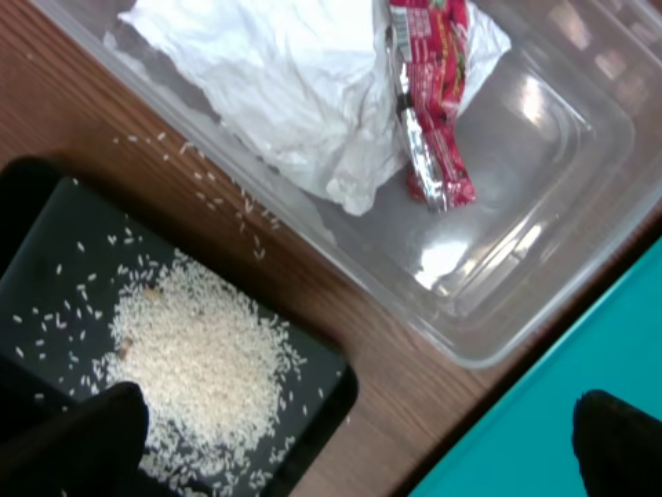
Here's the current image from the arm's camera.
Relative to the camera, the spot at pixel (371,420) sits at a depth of 333 millimetres.
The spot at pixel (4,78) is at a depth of 334 millimetres.
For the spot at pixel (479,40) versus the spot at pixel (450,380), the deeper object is the spot at pixel (450,380).
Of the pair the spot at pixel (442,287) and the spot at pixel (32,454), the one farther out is the spot at pixel (442,287).
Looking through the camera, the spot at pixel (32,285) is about 342 millimetres away.
